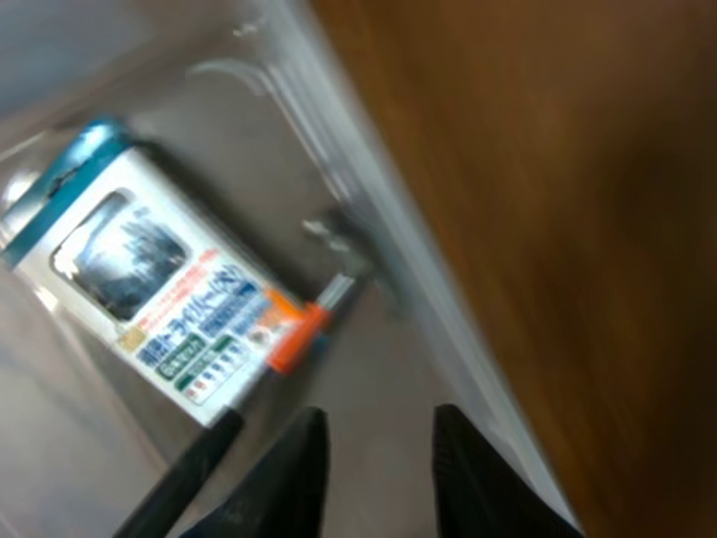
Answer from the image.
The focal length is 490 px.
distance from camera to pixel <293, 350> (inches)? approx. 9.4 inches
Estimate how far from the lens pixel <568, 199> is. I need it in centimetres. approx. 26.8 centimetres
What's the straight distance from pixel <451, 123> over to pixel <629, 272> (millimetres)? approx. 136 millimetres
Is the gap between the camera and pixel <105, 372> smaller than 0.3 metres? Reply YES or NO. YES
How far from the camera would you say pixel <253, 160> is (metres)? approx. 0.251 metres
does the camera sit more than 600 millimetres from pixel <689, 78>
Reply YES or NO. NO
